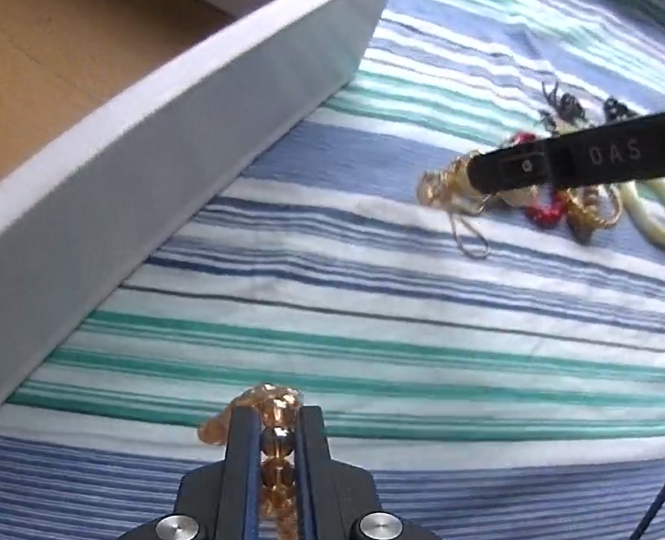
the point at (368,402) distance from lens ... 24.3 cm
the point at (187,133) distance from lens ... 19.5 cm
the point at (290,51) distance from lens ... 22.9 cm
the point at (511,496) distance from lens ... 24.0 cm
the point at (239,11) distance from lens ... 34.1 cm
